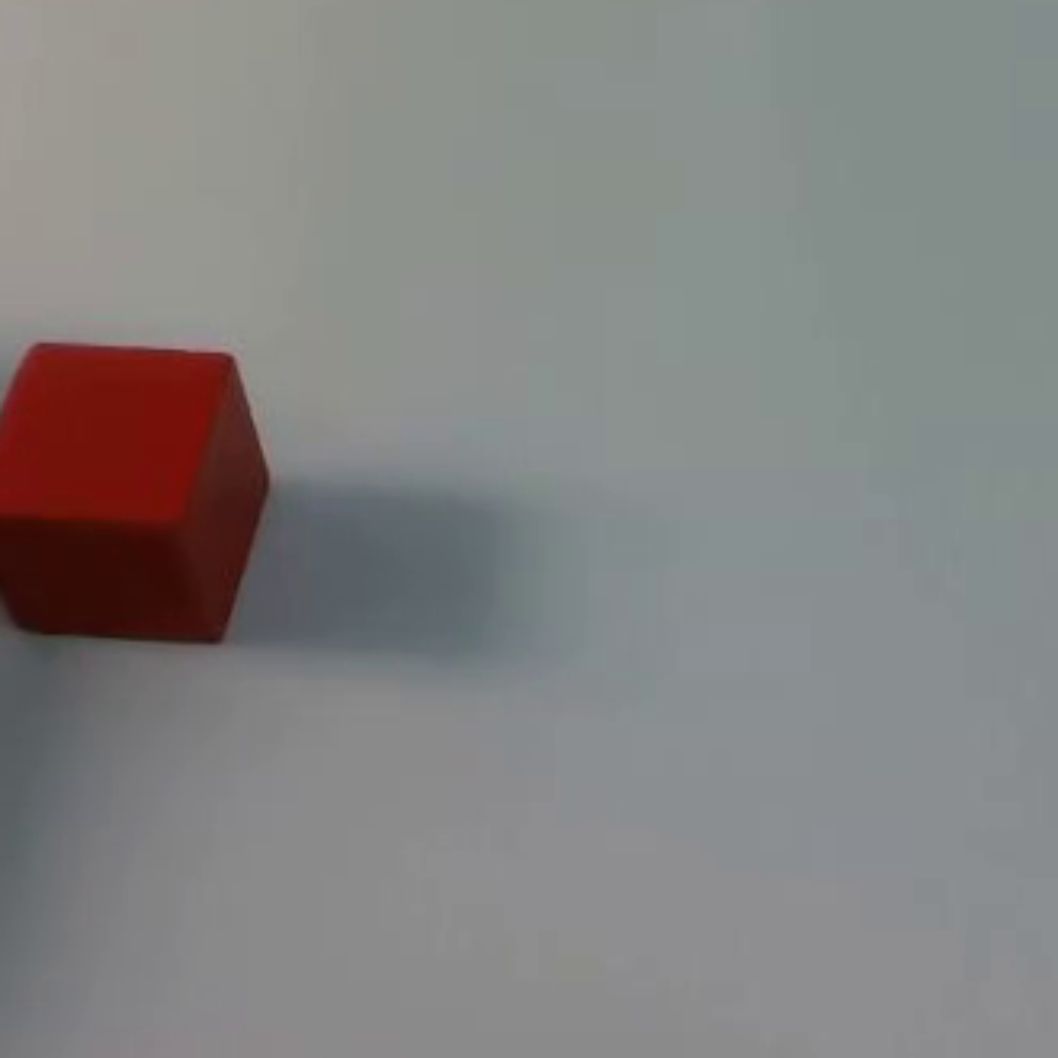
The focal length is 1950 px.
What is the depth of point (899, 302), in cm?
52.3
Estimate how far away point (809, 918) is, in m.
0.41
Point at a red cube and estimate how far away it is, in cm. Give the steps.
Location: (113, 508)
Edges: (106, 636), (124, 351)
Apparent span = sqrt((124 - 106)^2 + (636 - 351)^2) = 286 px
True span: about 6.6 cm
Depth = focal length * true span / apparent span = 1950 * 6.6 / 286 = 45.0 cm
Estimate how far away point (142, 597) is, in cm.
44.4
